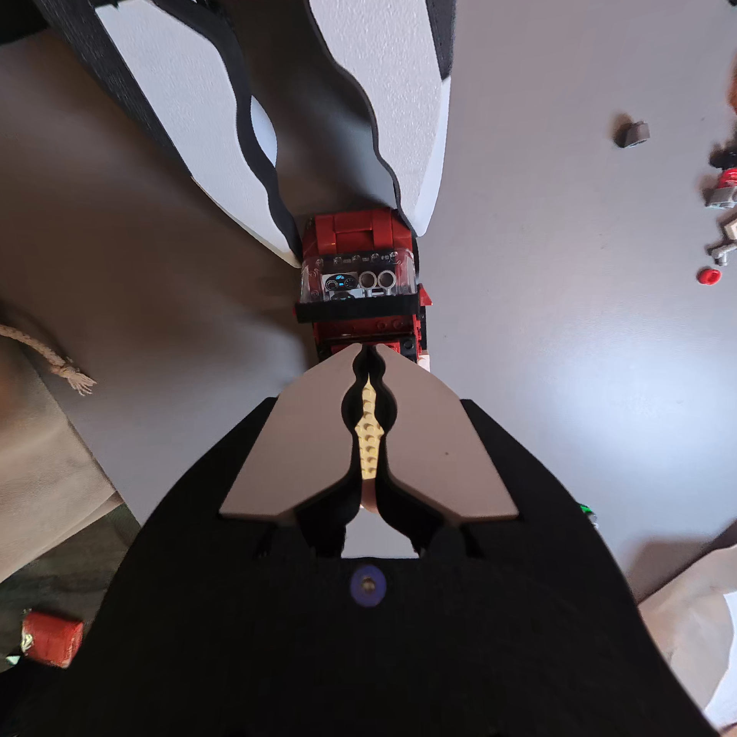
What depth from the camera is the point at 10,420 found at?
0.616ft

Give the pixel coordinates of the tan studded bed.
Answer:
(369, 434)

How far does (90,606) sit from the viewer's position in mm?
1631

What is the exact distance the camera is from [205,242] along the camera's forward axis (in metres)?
0.171

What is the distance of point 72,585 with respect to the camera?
1.580 metres

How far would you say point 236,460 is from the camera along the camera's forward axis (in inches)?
2.98

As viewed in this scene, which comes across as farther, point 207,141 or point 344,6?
point 207,141

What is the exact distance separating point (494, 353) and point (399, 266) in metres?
0.093

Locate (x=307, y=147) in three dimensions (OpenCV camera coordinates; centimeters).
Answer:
(-3.0, -10.8, 15.2)

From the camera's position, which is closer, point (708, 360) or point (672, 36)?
point (672, 36)

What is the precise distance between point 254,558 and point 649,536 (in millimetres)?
312

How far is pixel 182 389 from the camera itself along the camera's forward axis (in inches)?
8.19

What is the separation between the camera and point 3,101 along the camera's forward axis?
15.0 cm

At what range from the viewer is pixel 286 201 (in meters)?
0.161

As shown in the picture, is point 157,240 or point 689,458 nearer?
point 157,240

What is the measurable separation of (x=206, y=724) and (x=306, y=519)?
31 mm

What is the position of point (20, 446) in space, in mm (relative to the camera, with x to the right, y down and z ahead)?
(-218, 49, 194)

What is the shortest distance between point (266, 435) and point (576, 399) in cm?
19.6
